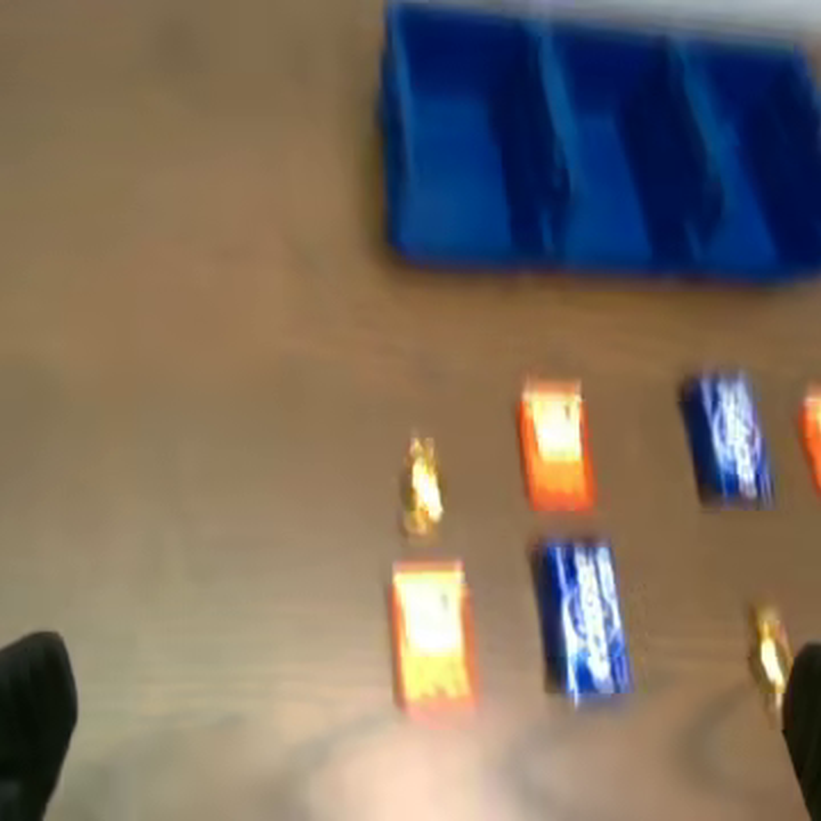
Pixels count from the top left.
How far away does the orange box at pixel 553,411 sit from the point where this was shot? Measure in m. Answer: Estimated at 0.447 metres.
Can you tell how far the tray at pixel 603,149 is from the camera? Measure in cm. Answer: Roughly 54.3 centimetres from the viewpoint.
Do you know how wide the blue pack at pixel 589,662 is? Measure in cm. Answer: Around 4.1 centimetres, I'd say.
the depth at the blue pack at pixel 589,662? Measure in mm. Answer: I'd say 379 millimetres.
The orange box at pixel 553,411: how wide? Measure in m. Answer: It measures about 0.040 metres.
